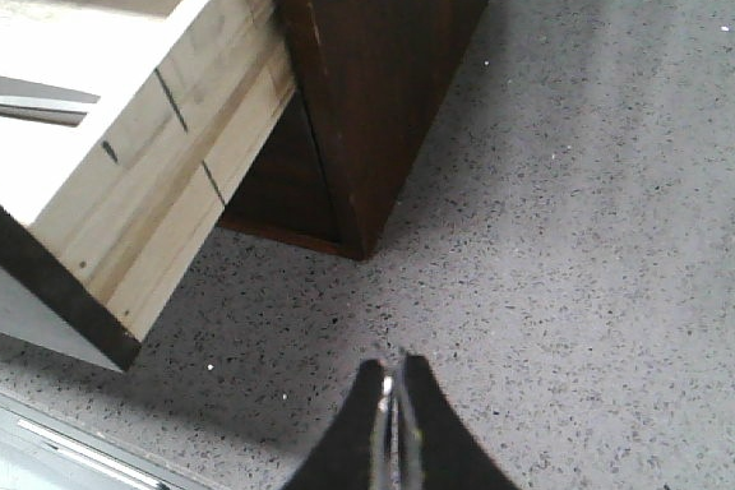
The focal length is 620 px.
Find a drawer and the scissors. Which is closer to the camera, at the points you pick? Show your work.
Drawer: pixel (100, 209), depth: about 16.1 cm
Scissors: pixel (23, 100), depth: about 24.4 cm
Depths: 16.1 < 24.4
Answer: drawer
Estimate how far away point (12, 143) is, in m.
0.241
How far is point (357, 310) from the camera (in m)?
0.318
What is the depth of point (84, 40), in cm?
27.6
